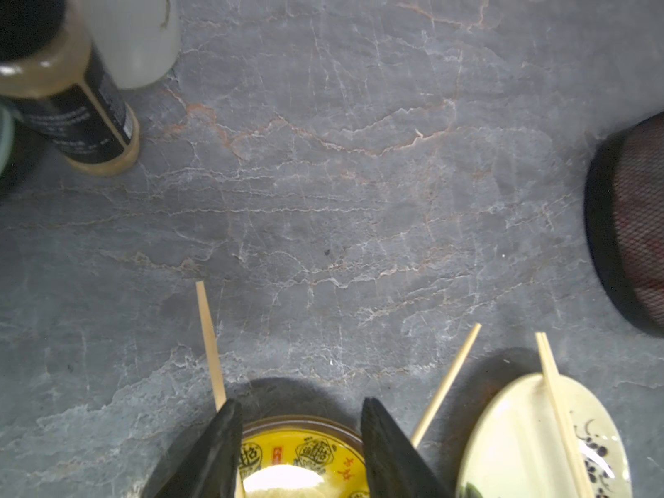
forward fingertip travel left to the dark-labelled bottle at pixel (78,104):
4.2 cm
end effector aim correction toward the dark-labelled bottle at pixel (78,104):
7.4 cm left, 8.7 cm up
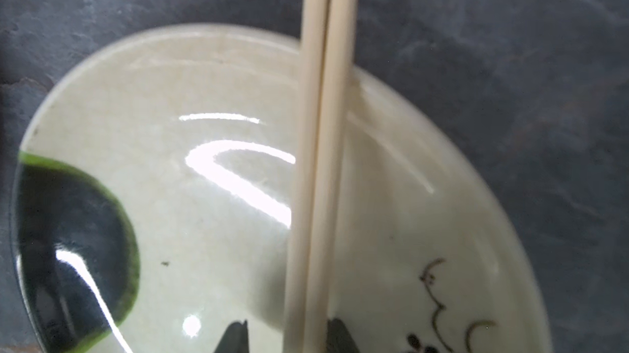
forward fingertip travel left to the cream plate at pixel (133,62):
1.8 cm
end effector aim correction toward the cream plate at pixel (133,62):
3.7 cm left, 6.8 cm up
